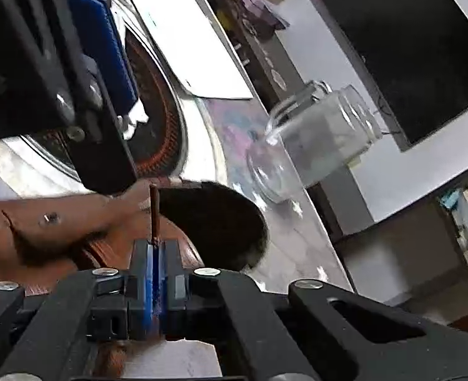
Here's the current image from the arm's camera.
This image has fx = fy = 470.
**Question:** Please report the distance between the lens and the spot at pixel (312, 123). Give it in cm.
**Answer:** 50.0 cm.

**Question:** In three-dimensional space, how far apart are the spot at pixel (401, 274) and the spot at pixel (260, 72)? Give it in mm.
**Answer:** 1227 mm.

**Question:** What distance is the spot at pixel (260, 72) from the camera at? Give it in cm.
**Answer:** 217.0 cm.

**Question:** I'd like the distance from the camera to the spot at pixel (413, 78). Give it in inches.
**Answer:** 89.4 in.

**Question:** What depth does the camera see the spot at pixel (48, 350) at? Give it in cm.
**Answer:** 6.7 cm.

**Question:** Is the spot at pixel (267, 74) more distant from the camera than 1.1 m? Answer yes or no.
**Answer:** Yes.

